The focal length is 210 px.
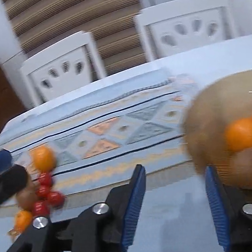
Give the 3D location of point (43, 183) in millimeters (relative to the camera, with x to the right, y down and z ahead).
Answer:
(-166, 110, 371)

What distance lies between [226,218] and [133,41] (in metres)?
1.927

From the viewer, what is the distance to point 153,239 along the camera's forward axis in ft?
0.764

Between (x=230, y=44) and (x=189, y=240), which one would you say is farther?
(x=230, y=44)

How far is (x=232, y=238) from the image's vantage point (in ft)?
0.198

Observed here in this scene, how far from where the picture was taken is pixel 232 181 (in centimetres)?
22.8

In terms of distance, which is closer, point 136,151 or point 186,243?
point 186,243

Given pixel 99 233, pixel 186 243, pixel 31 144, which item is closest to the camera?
pixel 99 233

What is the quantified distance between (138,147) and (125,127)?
0.219 feet

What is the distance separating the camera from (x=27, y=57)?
1883 millimetres

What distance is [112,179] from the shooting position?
339mm

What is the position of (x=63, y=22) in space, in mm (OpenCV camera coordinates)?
(-633, -934, 1692)

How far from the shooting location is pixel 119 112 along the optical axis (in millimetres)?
467

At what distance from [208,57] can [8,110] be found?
1838mm

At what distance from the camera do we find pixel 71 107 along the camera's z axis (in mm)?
613

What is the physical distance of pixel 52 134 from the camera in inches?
20.60

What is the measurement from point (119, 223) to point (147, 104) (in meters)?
0.385

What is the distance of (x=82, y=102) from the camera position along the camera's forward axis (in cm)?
61.0

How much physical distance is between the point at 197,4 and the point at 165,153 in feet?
1.996

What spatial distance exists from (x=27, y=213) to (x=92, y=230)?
32.2cm

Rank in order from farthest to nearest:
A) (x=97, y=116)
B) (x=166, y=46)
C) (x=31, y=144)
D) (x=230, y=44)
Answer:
1. (x=166, y=46)
2. (x=230, y=44)
3. (x=31, y=144)
4. (x=97, y=116)

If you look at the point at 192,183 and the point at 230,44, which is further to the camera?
the point at 230,44

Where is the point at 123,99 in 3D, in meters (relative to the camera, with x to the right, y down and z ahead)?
(-0.007, -0.065, 0.504)
